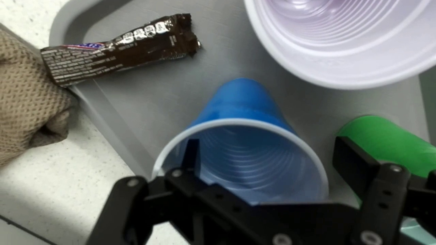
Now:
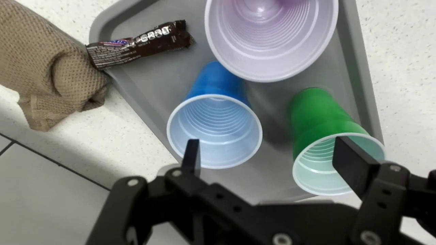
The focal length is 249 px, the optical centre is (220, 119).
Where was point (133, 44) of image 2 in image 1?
[110, 46]
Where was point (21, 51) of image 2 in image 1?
out of view
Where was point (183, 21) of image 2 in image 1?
[187, 15]
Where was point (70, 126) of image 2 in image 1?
[25, 169]
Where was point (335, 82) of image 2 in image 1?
[402, 107]
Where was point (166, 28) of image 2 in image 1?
[162, 23]
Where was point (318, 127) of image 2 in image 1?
hidden
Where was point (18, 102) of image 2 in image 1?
out of view
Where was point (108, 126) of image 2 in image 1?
[77, 169]
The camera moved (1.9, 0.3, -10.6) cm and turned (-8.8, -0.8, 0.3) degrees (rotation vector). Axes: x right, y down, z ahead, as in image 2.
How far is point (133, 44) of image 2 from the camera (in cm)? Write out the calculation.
Same point in image 1: (110, 46)
Lens distortion: small
With the camera's turn undone = (110, 46) rotated by (8.8, 0.8, -0.3) degrees = (107, 3)
Disparity in y = 3 - 44 = -41 px
Pixels from centre = 3 - 119 = -116 px
Depth = (focal length · move down - pixels from centre · move ahead) / disparity = (249 · 0.3 - (-116) · (-10.6)) / (-41) = (74.7 - 1229.6) / (-41) = -1154.9 / (-41) = 28.2 cm
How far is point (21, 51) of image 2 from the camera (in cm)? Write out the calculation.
Same point in image 1: out of view, so can't triangulate
Depth by eye ≈ 28.3 cm
